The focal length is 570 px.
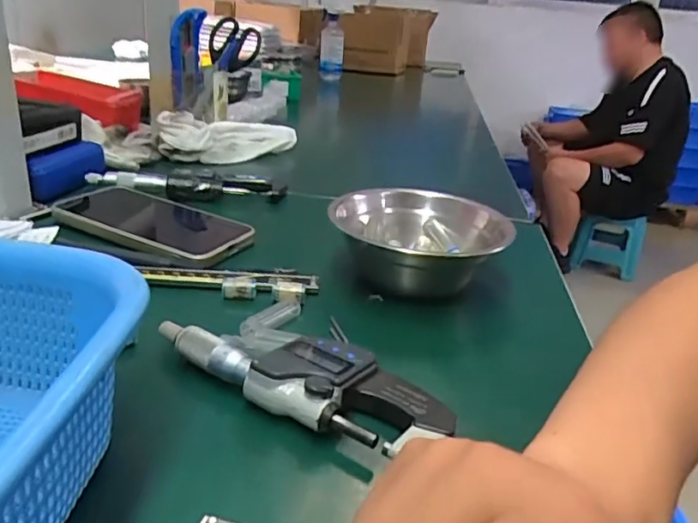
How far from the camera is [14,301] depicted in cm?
24.9

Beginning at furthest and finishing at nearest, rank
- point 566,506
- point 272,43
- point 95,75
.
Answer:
point 272,43
point 95,75
point 566,506

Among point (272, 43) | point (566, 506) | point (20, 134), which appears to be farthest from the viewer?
point (272, 43)

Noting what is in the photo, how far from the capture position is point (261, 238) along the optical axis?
53.3 cm

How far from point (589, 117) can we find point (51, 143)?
1.871 m

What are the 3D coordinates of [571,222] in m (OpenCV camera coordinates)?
(0.789, -0.138, 2.013)

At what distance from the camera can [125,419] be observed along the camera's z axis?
28.2 cm

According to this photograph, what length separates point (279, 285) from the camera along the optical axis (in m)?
0.366

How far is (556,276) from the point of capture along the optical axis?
0.447 meters

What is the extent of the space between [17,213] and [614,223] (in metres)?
2.059

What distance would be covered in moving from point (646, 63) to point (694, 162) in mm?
861

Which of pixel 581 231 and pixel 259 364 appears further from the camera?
pixel 581 231

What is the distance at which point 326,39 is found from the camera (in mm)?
1338

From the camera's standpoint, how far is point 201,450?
10.39 inches

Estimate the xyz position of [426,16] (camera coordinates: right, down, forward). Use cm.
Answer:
(25.7, -81.2, 188.3)

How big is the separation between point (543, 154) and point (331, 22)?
1.059m

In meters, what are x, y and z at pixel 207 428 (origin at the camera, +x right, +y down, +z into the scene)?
(-0.067, 0.079, 0.270)

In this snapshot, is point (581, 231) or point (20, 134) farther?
point (581, 231)

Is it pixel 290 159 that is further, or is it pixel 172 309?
pixel 290 159

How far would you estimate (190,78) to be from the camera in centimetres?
64.4

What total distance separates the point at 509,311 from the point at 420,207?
4.51 inches

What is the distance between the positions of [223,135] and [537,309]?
0.425 m

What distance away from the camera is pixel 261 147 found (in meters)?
0.679
